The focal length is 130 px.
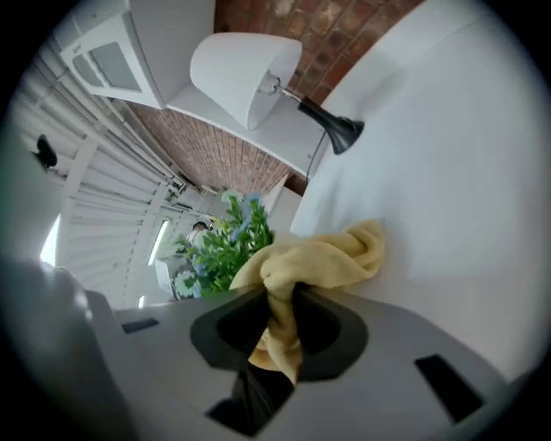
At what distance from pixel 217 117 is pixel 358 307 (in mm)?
444

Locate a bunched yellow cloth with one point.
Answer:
[321, 261]

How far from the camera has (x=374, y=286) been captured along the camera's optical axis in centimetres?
9.6

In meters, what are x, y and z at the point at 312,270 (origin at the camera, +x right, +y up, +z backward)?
(0.024, -0.038, -0.092)

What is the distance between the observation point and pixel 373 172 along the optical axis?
0.515 feet

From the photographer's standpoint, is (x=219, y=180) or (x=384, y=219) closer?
(x=384, y=219)

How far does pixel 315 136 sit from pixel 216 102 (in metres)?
0.318

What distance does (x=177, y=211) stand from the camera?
11.020ft

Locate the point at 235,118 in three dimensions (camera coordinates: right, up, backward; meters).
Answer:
(-0.094, 0.211, -0.228)

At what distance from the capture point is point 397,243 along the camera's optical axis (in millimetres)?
94

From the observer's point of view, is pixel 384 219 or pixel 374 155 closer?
pixel 384 219

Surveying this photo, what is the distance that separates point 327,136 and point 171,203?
156.13 inches

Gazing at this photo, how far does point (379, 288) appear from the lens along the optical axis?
9.1 cm

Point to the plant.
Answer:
[225, 245]

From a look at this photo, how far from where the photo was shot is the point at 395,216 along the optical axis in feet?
0.347

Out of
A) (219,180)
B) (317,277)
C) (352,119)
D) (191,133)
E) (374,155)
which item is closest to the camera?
(317,277)

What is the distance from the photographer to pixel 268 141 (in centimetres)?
32.3

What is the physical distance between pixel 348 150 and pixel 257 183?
131.7 cm

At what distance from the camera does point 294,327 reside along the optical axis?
0.294ft
